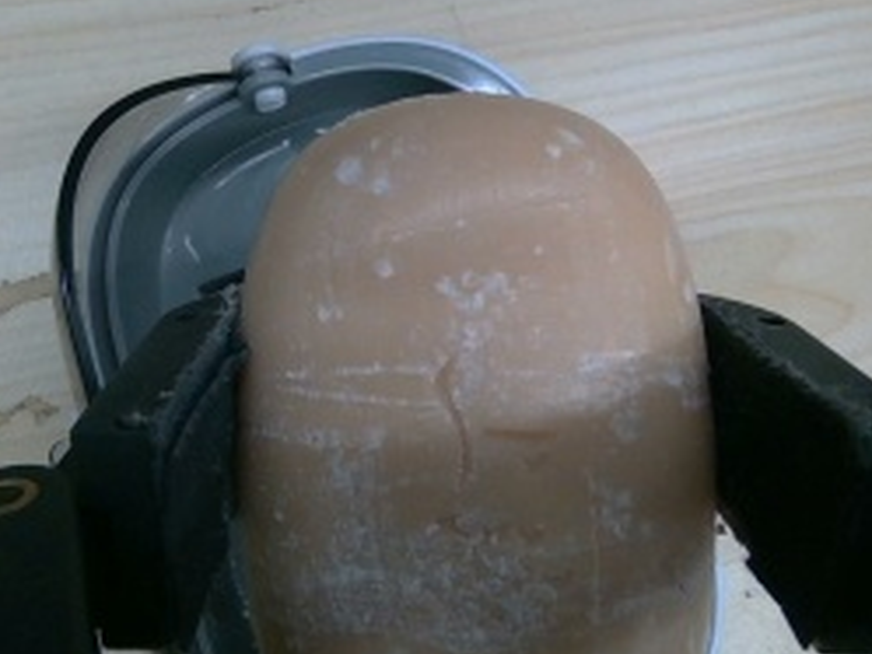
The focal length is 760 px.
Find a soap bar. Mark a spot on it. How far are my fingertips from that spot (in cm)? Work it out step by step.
Where the fingertips would meet: pixel (471, 344), depth: about 11.2 cm
Soap bar: pixel (478, 431), depth: about 7.8 cm
Forward = object depth - fingertip depth = 7.8 - 11.2 = -3.4 cm
Right of the fingertips: about -0.3 cm
Down from the fingertips: about 0.7 cm
Total distance = sqrt(forward^2 + right^2 + down^2) = sqrt((-3.4)^2 + (-0.3)^2 + 0.7^2) = 3.5 cm
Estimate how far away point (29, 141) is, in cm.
16.7
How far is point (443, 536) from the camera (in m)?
0.08
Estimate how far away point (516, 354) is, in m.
0.08
